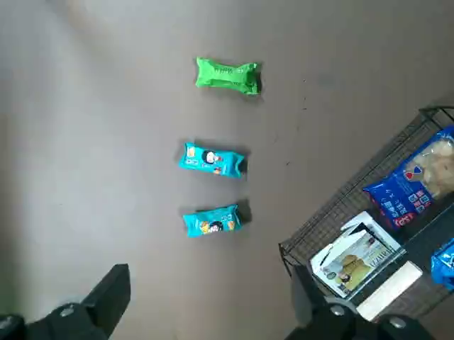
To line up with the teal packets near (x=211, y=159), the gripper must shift left.
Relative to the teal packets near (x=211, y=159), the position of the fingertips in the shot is lower.
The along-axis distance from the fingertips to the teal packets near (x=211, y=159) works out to 41.3 centimeters.
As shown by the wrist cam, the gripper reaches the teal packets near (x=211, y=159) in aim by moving up.
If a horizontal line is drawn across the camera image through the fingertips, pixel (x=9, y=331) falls below it.
